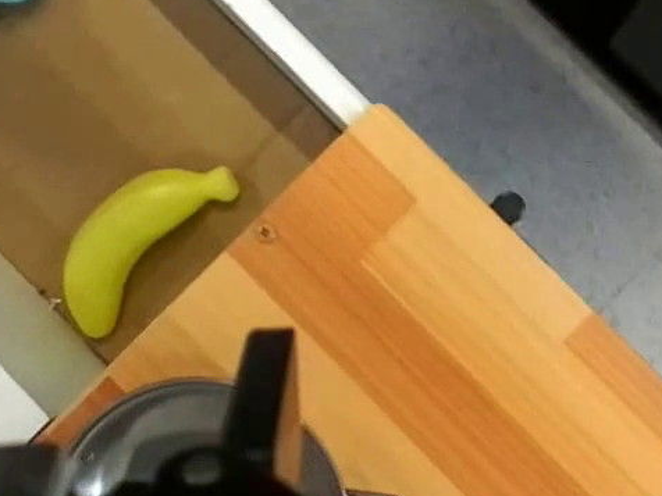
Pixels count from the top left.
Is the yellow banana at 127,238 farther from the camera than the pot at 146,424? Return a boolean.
true
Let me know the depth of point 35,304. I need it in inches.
18.4 inches
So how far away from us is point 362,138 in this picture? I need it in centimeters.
35.9 centimeters
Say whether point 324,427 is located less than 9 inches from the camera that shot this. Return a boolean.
false
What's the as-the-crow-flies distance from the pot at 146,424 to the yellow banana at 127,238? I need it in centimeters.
12.5 centimeters
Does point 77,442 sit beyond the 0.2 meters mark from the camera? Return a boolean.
true
